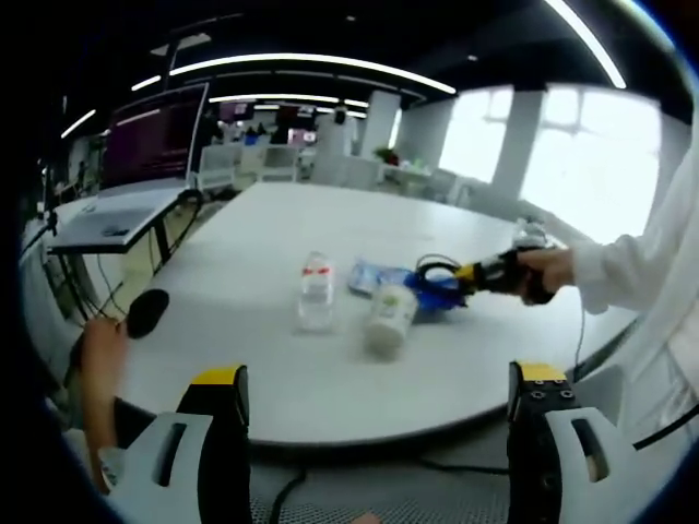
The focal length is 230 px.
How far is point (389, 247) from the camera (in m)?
0.632
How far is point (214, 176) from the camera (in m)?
2.090
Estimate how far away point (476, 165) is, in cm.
328.8
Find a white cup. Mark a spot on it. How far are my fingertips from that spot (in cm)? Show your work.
Where the fingertips would meet: pixel (367, 357), depth: about 12.4 cm
White cup: pixel (394, 306), depth: about 31.6 cm
Ahead = object depth - fingertip depth = 31.6 - 12.4 = 19.2 cm
Right of the fingertips: about 3.3 cm
Down from the fingertips: about 0.2 cm
Total distance = sqrt(ahead^2 + right^2 + down^2) = sqrt(19.2^2 + 3.3^2 + 0.2^2) = 19.5 cm
